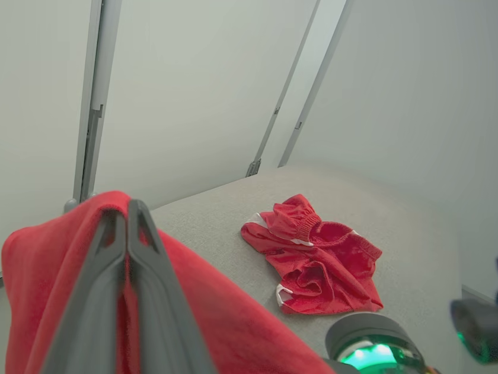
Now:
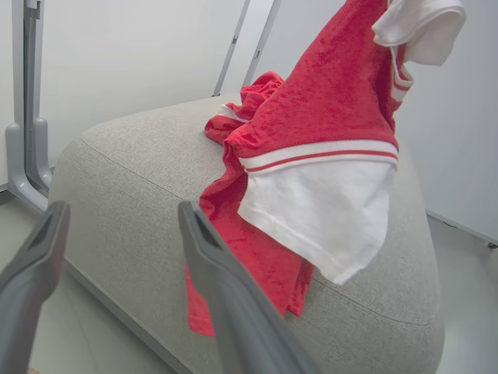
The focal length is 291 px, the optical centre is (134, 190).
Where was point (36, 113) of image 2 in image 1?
[91, 190]
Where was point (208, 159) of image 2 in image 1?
[242, 267]
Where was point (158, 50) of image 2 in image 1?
[201, 129]
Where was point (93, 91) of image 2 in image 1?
[141, 167]
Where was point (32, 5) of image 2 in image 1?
[96, 107]
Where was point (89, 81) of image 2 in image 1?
[138, 160]
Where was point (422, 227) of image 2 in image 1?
[446, 347]
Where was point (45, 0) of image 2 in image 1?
[107, 103]
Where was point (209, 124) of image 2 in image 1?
[245, 228]
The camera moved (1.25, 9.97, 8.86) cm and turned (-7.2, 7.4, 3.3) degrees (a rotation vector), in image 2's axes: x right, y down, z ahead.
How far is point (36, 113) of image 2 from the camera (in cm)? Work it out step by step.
Match in image 1: (91, 190)
Lens distortion: small
Without the rotation = (91, 190) rotated by (7.2, -7.4, -3.3) degrees = (50, 156)
Parallax in y = 156 - 113 = 43 px
Pixels from centre = 156 - 190 = -34 px
Depth = (focal length × move down - pixels from centre × move ahead) / parallax = (291 × 9.97 - (-34) × 8.86) / 43 = (2901.27 - (-301.24)) / 43 = 3202.51 / 43 = 74.5 cm
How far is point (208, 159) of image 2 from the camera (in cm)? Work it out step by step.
Match in image 1: (242, 267)
Lens distortion: small
Without the rotation = (242, 267) rotated by (7.2, -7.4, -3.3) degrees = (202, 222)
Parallax in y = 222 - 159 = 63 px
Pixels from centre = 222 - 190 = 32 px
Depth = (focal length × move down - pixels from centre × move ahead) / parallax = (291 × 9.97 - 32 × 8.86) / 63 = (2901.27 - 283.52) / 63 = 2617.75 / 63 = 41.6 cm
